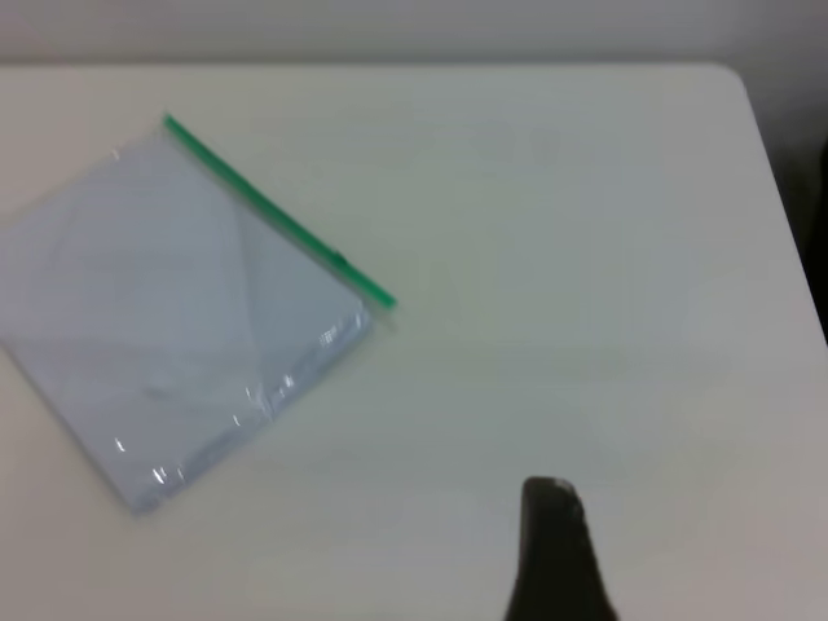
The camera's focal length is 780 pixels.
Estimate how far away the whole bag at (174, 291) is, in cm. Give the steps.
True size ≈ 22.3 cm
Edges: (44, 395), (279, 210)
Size in the image = √((279 - 44)² + (395 - 210)²) = 299 px
Depth = focal length · true size / size in the image = 780 · 22.3 / 299 = 58.2 cm
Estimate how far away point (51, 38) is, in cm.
77.4
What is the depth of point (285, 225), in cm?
63.5
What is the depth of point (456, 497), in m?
0.50
